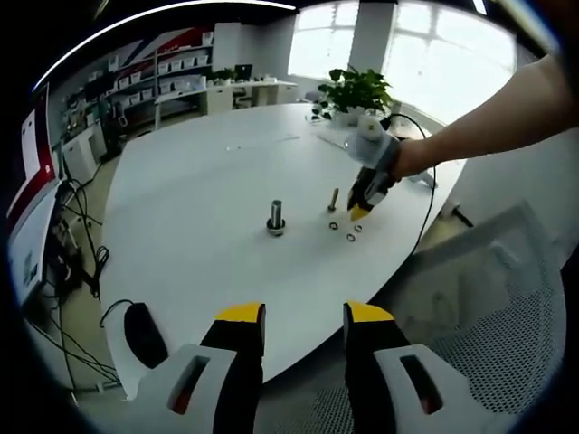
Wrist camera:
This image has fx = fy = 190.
Q: Estimate how far from the lens the surface at x=294, y=137 is. Round it. Tell me briefly.
A: 0.71 m from the camera.
Q: Estimate how far from the lens the surface at x=270, y=360 is. Round it. Tell me briefly.
A: 0.20 m from the camera.
Q: Estimate how far from the lens the surface at x=321, y=251 is. Round it. Tell me briefly.
A: 0.34 m from the camera.
Q: Estimate how far from the lens the surface at x=326, y=187 is. Round it. Tell me briefly.
A: 0.48 m from the camera.
Q: Estimate how far from the lens the surface at x=364, y=70 is. Round it. Tell me briefly.
A: 2.15 m from the camera.
